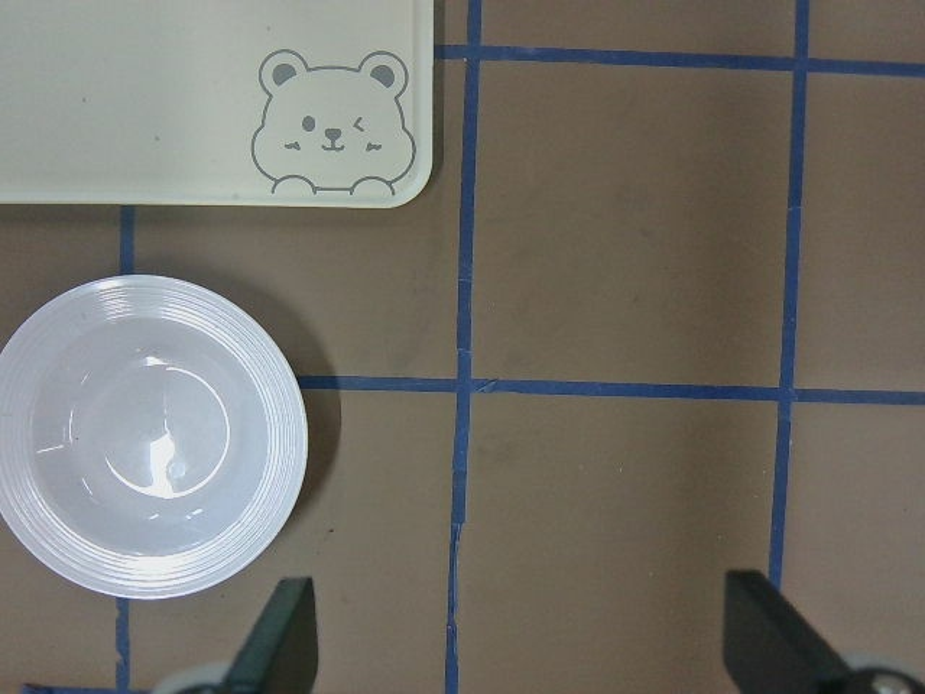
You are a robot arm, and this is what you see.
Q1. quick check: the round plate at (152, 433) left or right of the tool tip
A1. Left

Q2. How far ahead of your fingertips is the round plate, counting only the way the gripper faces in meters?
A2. 0.323 meters

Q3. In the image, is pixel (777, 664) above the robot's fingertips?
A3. No

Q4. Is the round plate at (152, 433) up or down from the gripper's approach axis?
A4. Down

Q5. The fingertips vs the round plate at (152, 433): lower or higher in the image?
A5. Lower

